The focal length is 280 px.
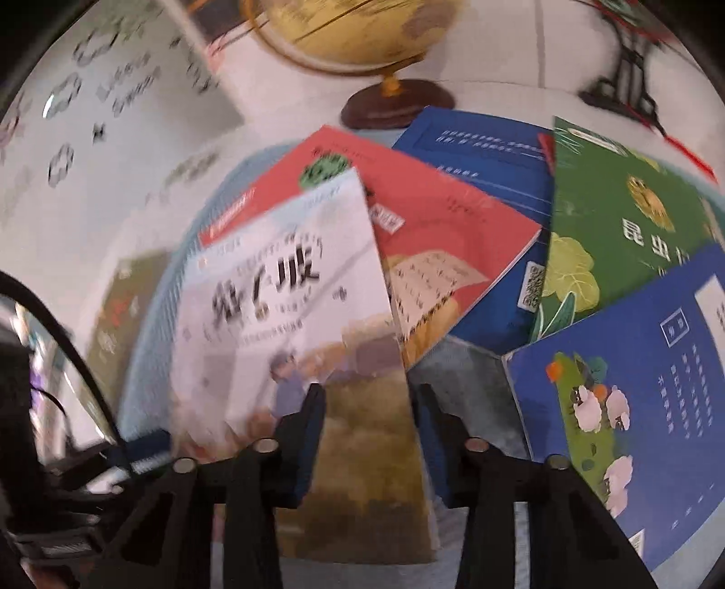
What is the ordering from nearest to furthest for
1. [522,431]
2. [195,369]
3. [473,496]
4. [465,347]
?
1. [473,496]
2. [522,431]
3. [465,347]
4. [195,369]

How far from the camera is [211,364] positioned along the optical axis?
0.180 meters

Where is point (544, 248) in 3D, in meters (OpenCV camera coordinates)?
(0.112, -0.041, 0.142)

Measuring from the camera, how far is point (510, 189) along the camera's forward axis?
6.53 inches

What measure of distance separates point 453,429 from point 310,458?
0.157 feet

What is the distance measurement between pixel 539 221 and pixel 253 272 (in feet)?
0.673

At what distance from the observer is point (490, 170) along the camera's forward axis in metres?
0.178

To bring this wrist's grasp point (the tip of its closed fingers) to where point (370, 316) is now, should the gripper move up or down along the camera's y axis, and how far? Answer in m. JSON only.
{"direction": "up", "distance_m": 0.036}

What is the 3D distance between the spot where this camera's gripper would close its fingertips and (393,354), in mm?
23

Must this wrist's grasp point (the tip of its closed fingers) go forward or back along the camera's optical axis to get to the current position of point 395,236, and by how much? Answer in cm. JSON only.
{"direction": "forward", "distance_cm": 4.0}

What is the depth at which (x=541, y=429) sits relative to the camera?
0.332ft

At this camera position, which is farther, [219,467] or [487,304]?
[487,304]

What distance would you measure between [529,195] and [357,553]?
0.815 ft

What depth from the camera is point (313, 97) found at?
361mm

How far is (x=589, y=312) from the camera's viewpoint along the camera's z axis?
11.2 cm

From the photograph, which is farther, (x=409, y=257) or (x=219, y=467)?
(x=409, y=257)

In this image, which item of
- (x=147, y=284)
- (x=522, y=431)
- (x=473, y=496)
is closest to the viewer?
(x=473, y=496)

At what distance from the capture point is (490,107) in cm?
24.1

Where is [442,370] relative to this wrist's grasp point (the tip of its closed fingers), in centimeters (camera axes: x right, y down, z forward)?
(4.0, -0.8, 1.1)

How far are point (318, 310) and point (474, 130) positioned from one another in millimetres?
217

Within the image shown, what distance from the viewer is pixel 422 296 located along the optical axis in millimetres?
149

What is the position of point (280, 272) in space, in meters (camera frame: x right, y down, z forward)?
(-0.057, -0.029, 0.186)

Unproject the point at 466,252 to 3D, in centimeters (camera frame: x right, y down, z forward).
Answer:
(6.0, -3.6, 15.1)

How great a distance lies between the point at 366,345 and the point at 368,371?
0.046 ft

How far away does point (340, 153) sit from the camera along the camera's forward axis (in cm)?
22.3

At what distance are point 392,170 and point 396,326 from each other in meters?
0.129

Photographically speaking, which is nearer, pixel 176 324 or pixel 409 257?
pixel 409 257
